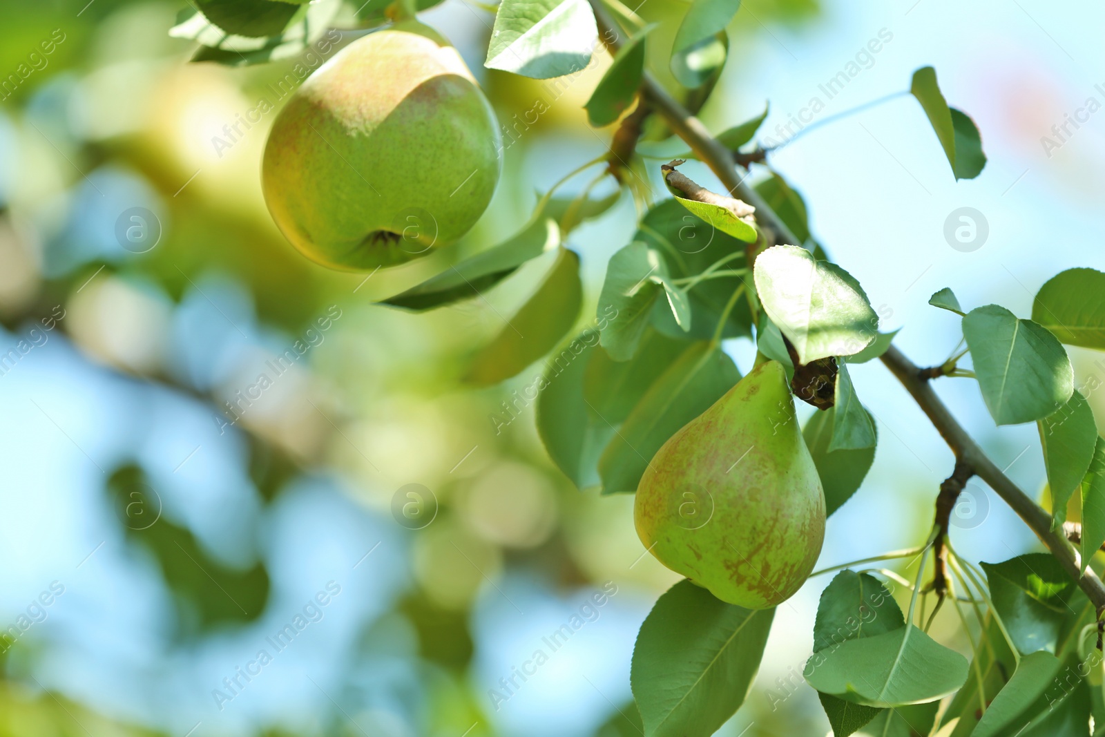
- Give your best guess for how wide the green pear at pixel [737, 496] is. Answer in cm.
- 6.1 centimetres
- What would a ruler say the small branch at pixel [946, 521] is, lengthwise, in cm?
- 5.0 centimetres
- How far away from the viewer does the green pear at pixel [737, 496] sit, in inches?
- 16.0 inches
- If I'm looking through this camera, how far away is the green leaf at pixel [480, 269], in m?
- 0.472 metres
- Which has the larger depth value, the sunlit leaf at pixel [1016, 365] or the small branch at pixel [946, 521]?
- The small branch
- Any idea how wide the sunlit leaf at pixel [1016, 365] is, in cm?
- 2.8 centimetres
